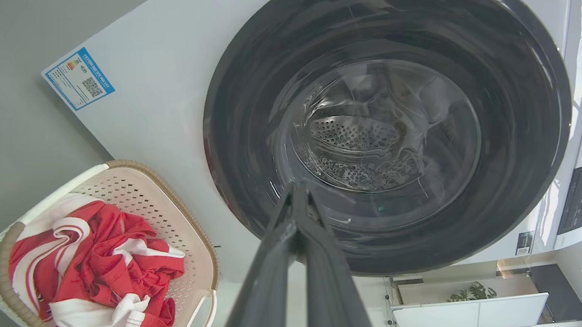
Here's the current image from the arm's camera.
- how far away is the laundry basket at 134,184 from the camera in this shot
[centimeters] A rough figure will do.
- The depth is 41 centimeters.
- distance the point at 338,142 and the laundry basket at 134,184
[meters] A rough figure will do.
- approx 0.34 meters
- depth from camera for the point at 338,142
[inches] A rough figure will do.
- Somewhere near 16 inches.
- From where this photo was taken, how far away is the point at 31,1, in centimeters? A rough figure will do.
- 39 centimeters or so.
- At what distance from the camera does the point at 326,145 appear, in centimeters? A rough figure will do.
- Somewhere near 42 centimeters.
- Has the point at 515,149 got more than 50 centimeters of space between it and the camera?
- no
